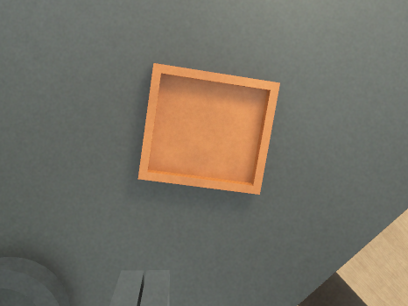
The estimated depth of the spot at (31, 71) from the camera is 31.9 centimetres.
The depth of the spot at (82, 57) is 32.2 centimetres.
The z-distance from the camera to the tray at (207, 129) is 34.4 centimetres.
